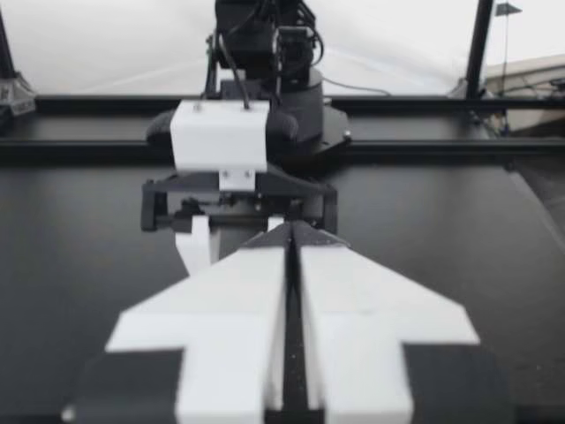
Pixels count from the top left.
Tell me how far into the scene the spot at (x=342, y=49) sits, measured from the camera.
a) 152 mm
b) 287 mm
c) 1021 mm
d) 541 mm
c) 1021 mm
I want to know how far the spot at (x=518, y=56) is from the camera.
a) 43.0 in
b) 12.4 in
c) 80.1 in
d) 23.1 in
a) 43.0 in
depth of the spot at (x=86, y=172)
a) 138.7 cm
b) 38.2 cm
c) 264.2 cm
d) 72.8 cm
d) 72.8 cm
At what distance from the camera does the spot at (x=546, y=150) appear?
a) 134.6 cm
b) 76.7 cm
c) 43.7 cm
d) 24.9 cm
b) 76.7 cm
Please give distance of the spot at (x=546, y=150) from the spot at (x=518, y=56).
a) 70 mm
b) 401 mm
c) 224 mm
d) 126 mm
b) 401 mm
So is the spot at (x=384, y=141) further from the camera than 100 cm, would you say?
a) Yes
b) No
b) No
